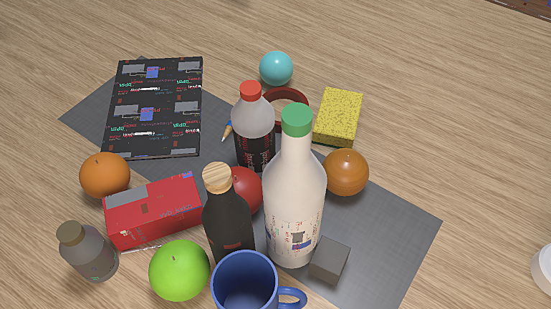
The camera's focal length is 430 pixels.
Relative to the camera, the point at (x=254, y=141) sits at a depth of 63.7 centimeters.
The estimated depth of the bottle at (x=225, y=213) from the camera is 48.9 centimeters.
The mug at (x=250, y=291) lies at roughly 60.8 centimeters from the camera.
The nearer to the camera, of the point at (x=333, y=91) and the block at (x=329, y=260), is the block at (x=329, y=260).
